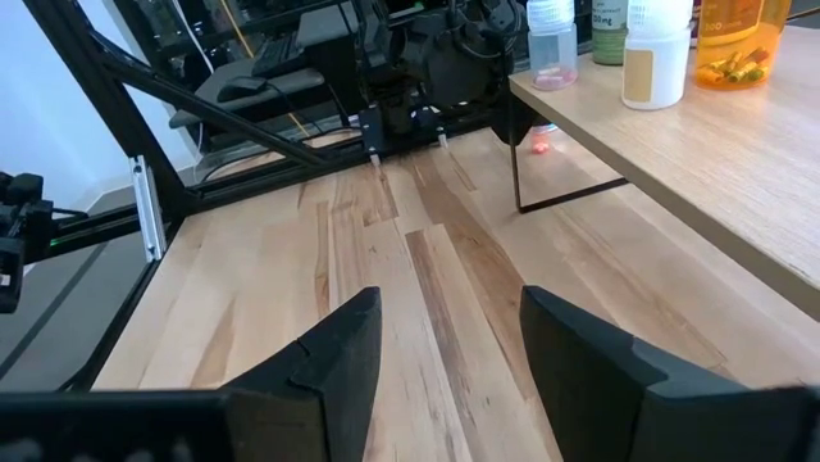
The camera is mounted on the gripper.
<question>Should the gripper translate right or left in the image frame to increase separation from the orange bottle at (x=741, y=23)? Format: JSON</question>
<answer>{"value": "left"}</answer>
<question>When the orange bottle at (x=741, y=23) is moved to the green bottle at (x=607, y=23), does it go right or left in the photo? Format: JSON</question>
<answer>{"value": "left"}</answer>
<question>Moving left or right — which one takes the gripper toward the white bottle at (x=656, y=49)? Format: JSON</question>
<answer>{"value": "right"}</answer>
